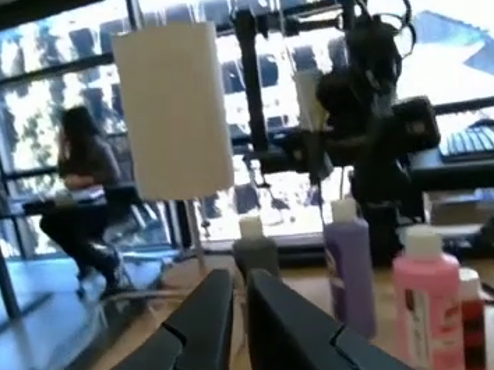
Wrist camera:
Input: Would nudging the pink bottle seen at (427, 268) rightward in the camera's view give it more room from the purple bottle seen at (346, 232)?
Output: yes
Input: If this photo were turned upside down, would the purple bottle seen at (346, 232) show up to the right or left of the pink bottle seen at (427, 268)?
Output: right
